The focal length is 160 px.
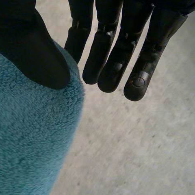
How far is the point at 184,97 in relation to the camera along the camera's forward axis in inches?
29.08

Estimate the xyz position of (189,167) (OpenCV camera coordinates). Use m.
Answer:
(0.374, 0.286, 0.678)

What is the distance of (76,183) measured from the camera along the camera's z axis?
52.5cm

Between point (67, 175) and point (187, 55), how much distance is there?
74.6 centimetres

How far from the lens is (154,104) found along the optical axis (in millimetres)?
681

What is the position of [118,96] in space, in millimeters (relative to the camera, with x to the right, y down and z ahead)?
(82, -2, 632)

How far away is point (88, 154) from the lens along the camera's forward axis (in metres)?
0.548

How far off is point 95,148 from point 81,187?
0.443 ft

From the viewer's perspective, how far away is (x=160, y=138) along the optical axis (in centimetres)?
65.8

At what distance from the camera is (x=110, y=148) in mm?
584

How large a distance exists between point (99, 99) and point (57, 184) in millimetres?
318

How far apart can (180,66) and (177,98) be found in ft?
0.516

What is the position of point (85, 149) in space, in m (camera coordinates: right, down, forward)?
(-0.043, 0.177, 0.548)

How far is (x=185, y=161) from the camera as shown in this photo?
26.63 inches

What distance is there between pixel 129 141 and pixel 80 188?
0.238m

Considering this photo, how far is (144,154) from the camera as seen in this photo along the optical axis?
2.038 feet

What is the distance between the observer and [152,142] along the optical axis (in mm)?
642

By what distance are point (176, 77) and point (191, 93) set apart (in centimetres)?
10.1

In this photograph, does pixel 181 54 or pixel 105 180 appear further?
pixel 181 54

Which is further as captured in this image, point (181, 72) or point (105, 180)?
point (181, 72)

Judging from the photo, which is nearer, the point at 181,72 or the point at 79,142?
the point at 79,142
